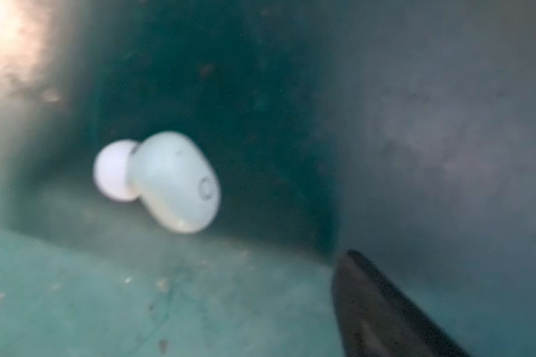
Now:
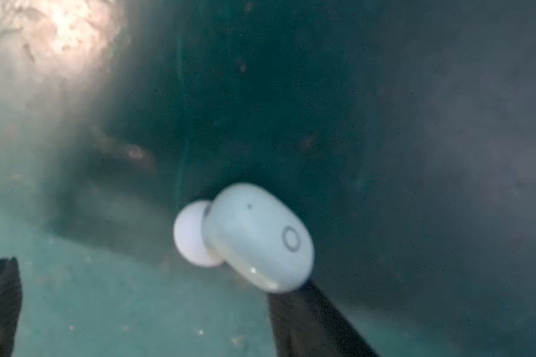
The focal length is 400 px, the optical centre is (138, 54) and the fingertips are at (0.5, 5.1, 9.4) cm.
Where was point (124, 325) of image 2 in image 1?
[54, 284]
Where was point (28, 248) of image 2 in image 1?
out of view
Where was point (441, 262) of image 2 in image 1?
[332, 177]
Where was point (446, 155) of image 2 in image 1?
[328, 72]
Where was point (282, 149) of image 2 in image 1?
[184, 78]
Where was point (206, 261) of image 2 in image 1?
[125, 196]
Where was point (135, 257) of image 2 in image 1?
[59, 209]
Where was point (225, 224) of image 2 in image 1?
[150, 170]
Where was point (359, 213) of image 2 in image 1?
[257, 137]
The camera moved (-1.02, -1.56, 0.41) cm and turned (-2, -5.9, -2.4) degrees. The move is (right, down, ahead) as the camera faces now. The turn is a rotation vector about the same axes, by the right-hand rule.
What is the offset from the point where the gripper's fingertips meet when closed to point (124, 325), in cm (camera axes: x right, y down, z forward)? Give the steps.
In image 1: (54, 284)
Lens distortion: small
With the camera's turn undone = (54, 284) rotated by (2, 5.9, 2.4) degrees = (89, 259)
Parallax in y = 259 - 325 = -66 px
Pixels from centre = 259 - 54 = 205 px
Depth = (focal length * move down - pixels from centre * move ahead) / parallax = (400 * (-1.56) - 205 * 0.41) / (-66) = (-624 - 84.05) / (-66) = -708.05 / (-66) = 10.7 cm
Right of the camera: about -0.4 cm
Down from the camera: about 6.8 cm
Offset = (right, down, depth) - fingertips = (-0.4, 6.8, 10.7) - (0.5, 5.1, 9.4) = (-0.9, 1.7, 1.3) cm
Would the fingertips close on that exact spot? no
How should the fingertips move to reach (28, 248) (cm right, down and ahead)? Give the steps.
In image 1: out of view, so can't triangulate
Estimated depth: about 11.2 cm
Right of the camera: about -3.1 cm
Down from the camera: about 5.1 cm
Offset = (right, down, depth) - fingertips = (-3.1, 5.1, 11.2) - (0.5, 5.1, 9.4) = (-3.6, 0.0, 1.8) cm
Would the fingertips close on that exact spot? no
